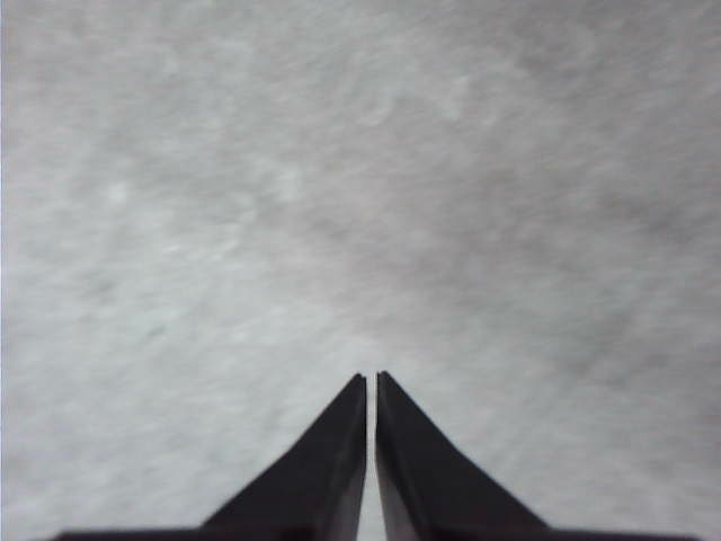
* **depth at the spot at <496, 365> (centimetres):** 18.1
* **the spot at <74, 211> distance from lens (centimetres):** 20.0
* **depth to the spot at <656, 268> (centimetres):** 17.4
* **distance from the spot at <475, 116> to the spot at <74, 211> (centimetres):** 15.7
* **the spot at <475, 116> distance from lens (centimetres):** 18.0
* **the spot at <551, 178> depth estimate (centimetres):** 17.7
